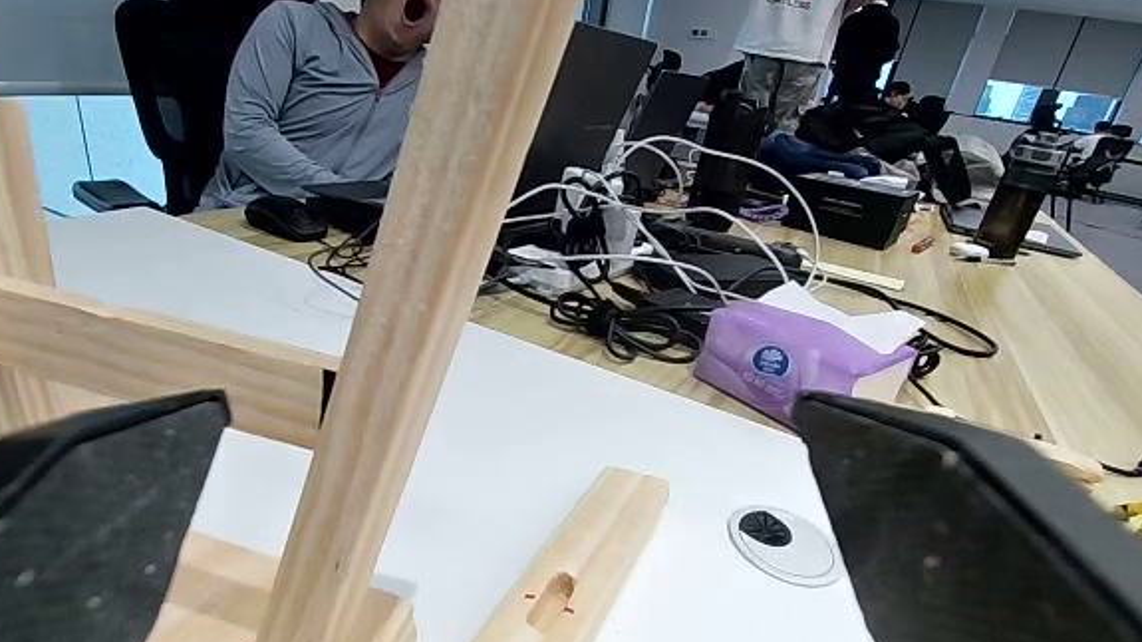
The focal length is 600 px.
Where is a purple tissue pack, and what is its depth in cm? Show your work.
Location: (763, 354)
Opposite edges: (788, 421), (817, 320)
Apparent span = √((817 - 788)² + (421 - 320)²) = 105 px
Actual span ≈ 7.8 cm
Depth = focal length · actual span / apparent span = 600 · 7.8 / 105 = 44.6 cm
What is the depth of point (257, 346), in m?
0.158
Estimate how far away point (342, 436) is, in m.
0.139
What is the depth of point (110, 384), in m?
0.168
